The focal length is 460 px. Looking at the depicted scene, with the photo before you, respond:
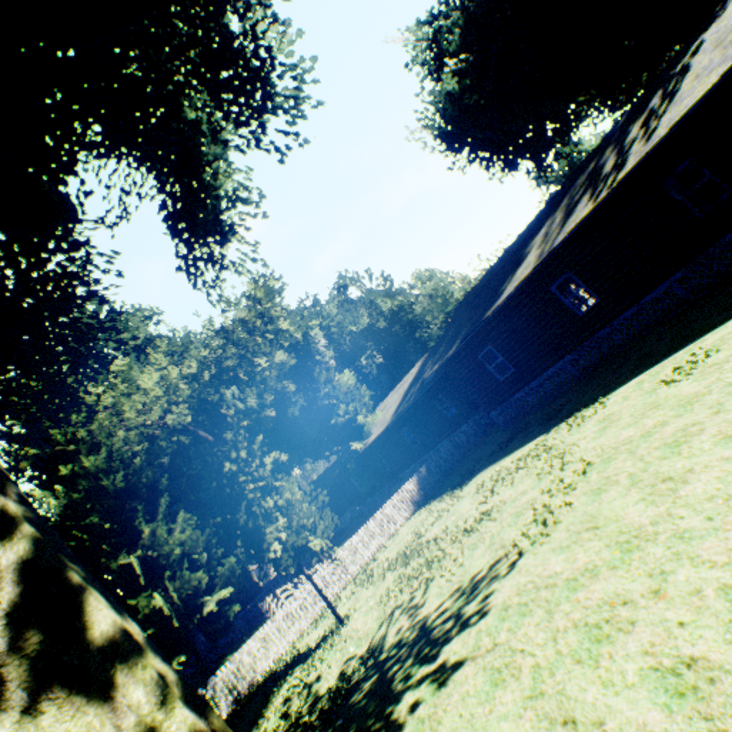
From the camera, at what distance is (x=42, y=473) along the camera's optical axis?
29.3 m

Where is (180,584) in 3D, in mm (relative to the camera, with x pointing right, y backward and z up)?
(-11205, -27139, -13081)

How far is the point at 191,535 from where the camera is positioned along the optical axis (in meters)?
31.6

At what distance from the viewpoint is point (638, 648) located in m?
4.75

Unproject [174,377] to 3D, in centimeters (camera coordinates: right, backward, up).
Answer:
(-1442, -3344, -85)

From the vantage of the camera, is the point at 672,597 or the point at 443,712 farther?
the point at 443,712

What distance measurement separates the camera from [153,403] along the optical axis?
3138 cm

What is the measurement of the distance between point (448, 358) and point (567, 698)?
17768 mm

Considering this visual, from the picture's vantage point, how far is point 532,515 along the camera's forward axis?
10.0 metres

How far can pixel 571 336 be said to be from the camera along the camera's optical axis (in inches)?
751

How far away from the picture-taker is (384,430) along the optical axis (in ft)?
112

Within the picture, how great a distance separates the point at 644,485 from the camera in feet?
24.7

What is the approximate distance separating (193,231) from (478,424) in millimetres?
19039

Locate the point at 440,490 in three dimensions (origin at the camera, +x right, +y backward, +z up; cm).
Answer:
(356, -2291, -608)

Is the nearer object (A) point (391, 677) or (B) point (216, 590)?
(A) point (391, 677)

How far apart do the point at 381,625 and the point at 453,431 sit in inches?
798

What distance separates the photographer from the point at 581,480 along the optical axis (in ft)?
32.1

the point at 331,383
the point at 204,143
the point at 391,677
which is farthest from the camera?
the point at 331,383

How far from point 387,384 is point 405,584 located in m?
41.0

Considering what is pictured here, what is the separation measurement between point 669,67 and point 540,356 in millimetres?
11396

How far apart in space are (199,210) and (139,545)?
21.8 m

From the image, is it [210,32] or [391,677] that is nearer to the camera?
[391,677]

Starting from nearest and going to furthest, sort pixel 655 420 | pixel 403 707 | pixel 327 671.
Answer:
1. pixel 403 707
2. pixel 655 420
3. pixel 327 671
